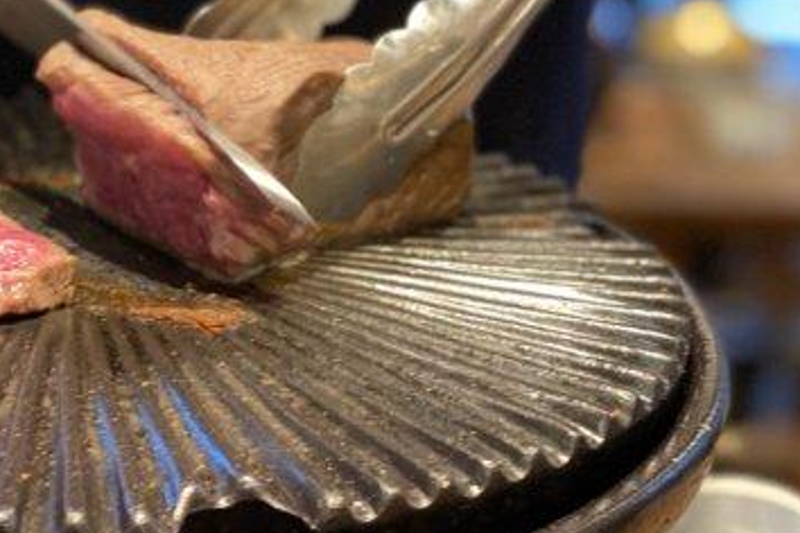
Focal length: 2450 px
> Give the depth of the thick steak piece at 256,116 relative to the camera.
about 523 mm
